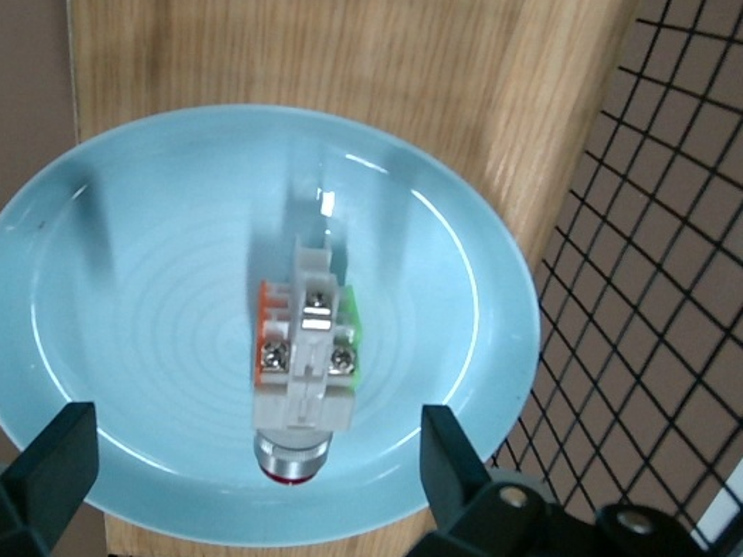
[request] Which way must you shift to be aligned with the plate near x=119, y=306: left or right?
[reply] left
[request] Quick one: lateral offset from the jaws to the button near x=299, y=370 in metres?
[reply] right 0.012
[request] in gripper-cam coordinates, is the button near x=299, y=370 an up move or a down move?
[reply] up
